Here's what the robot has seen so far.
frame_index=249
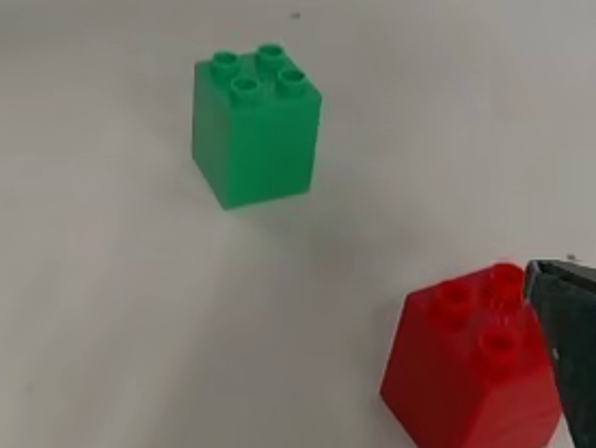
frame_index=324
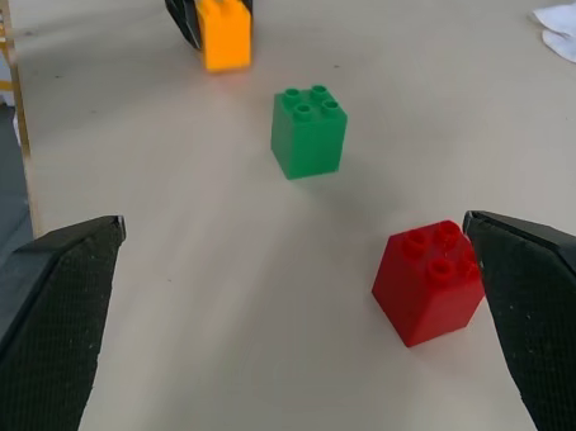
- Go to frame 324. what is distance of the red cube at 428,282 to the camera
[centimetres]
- 18.7 centimetres
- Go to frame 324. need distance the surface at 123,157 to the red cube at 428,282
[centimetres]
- 18.2 centimetres
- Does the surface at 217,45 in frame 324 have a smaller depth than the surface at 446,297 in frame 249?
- No
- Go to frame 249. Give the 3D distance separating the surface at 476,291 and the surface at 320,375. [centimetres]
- 4.9 centimetres
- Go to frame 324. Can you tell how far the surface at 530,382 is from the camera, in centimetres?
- 8.2 centimetres
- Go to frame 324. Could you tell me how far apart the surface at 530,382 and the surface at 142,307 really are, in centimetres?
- 16.5 centimetres
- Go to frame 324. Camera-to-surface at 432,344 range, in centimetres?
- 21.2 centimetres
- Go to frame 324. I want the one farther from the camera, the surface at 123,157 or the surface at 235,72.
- The surface at 235,72
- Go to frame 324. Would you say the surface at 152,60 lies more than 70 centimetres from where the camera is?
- No
